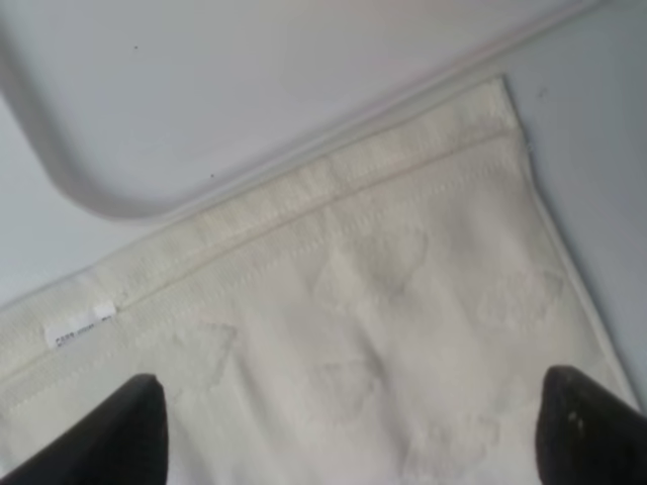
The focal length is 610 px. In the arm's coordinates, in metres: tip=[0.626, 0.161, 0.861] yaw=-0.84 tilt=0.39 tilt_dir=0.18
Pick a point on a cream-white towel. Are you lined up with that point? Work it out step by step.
Cream-white towel: pixel (356, 323)
Spot straight below the gripper: (270, 297)
Gap right in the image ≈ 0.036 m
Gap up in the image ≈ -0.012 m
Image right, in the arm's axes = (cos(yaw), sin(yaw)) = (cos(-0.84), sin(-0.84)) = (0.667, -0.745)
Image up, in the arm's axes = (-sin(yaw), cos(yaw)) = (0.745, 0.667)
Move = gap right · image right + gap up · image up = 0.036 · (0.667, -0.745) + (-0.012) · (0.745, 0.667) = (0.015, -0.035) m
New position = tip + move = (0.626, 0.161) + (0.015, -0.035) = (0.641, 0.126) m
Length of the move = √(0.015² + (-0.035)²) = 0.038 m
Lined up (within 0.02 m)? 0.038 ≥ 0.02, so no
